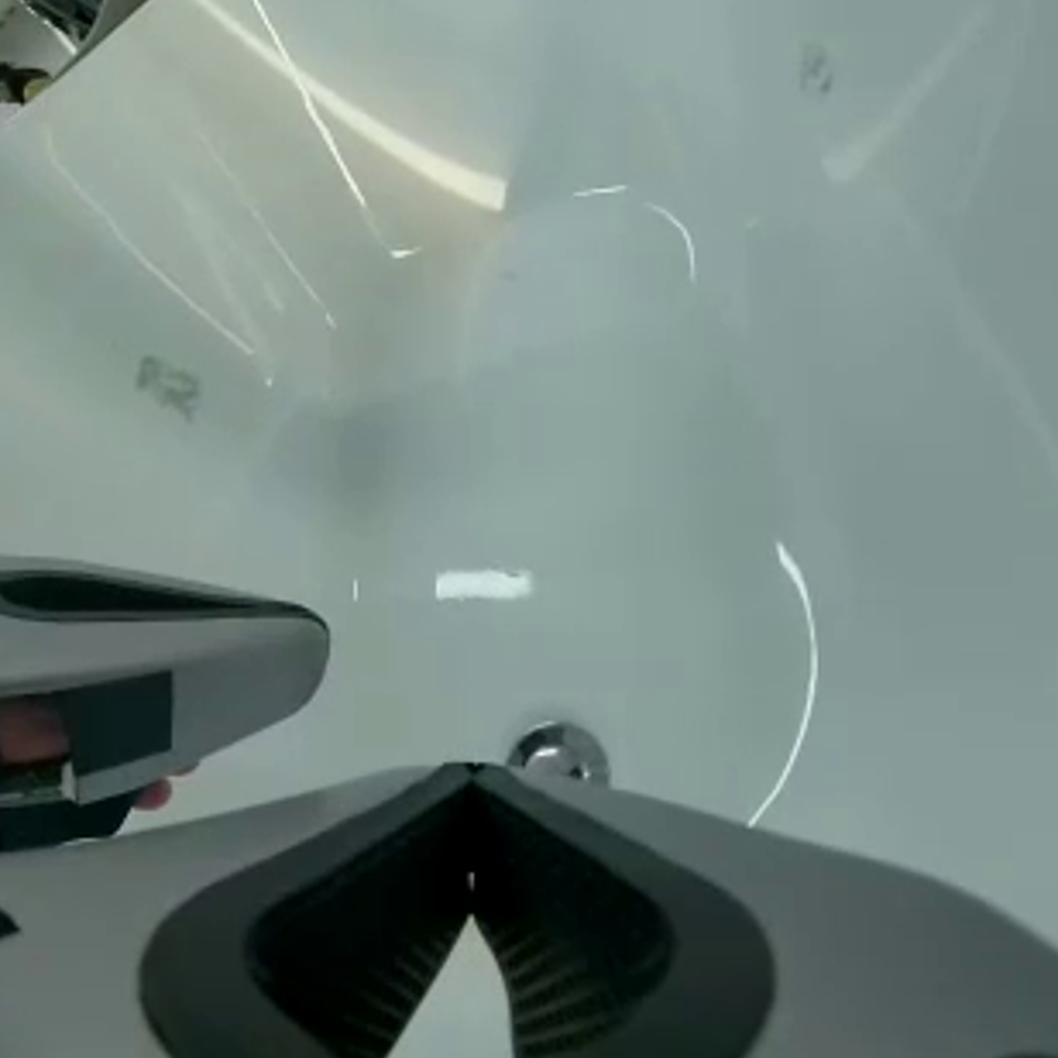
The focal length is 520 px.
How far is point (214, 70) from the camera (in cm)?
49.6
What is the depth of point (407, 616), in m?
0.401
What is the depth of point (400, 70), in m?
0.574
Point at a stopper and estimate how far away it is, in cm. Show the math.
Location: (554, 753)
Edge pixels: (515, 742), (607, 757)
Size in pixels = sqrt((607 - 515)**2 + (757 - 742)**2) = 93 px
Physical size ~ 5.8 cm
Depth = focal length * physical size / size in pixels = 520 * 5.8 / 93 = 32.4 cm
